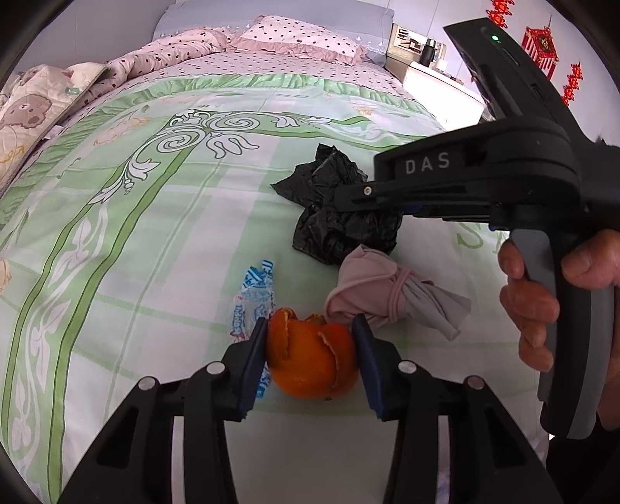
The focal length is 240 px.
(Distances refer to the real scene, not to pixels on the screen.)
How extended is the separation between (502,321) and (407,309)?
12.8 centimetres

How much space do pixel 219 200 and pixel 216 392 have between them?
0.17 metres

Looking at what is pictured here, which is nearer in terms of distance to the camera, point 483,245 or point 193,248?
point 193,248

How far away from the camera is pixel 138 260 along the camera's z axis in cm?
14.5

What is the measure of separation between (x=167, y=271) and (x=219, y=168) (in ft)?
0.43

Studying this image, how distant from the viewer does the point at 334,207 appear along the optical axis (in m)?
0.16

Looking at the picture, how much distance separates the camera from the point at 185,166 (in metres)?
0.22

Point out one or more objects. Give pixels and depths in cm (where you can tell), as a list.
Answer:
- orange peel (312,358): 9.5 cm
- blue-and-white wrapper (253,298): 13.4 cm
- white bedside cabinet (434,81): 75.9 cm
- crumpled black plastic bag (333,217): 15.7 cm
- rumpled dotted quilt (166,54)
- green-patterned bedspread (154,232): 16.2 cm

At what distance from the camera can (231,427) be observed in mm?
98

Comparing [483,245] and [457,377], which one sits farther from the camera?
[483,245]

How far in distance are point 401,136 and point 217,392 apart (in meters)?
0.40

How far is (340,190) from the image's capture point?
0.16 m

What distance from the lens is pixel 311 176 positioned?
0.612 feet

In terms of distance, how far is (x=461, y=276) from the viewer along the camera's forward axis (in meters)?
0.18

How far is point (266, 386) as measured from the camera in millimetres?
114

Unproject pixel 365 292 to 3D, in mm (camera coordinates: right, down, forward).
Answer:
(28, 14, 119)

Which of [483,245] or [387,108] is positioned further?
[387,108]

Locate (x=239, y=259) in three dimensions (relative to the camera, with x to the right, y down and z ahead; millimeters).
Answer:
(-49, -3, 159)
